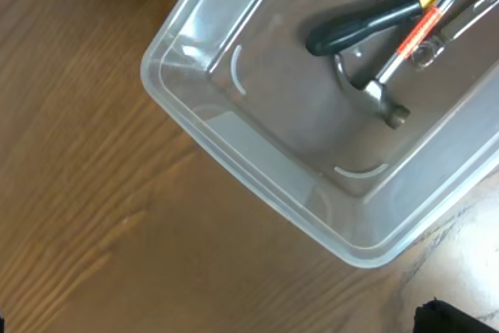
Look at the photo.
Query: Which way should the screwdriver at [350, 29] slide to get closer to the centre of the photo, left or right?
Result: left
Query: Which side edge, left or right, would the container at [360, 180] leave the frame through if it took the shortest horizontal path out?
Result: right
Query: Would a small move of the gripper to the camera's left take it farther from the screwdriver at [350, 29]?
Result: yes
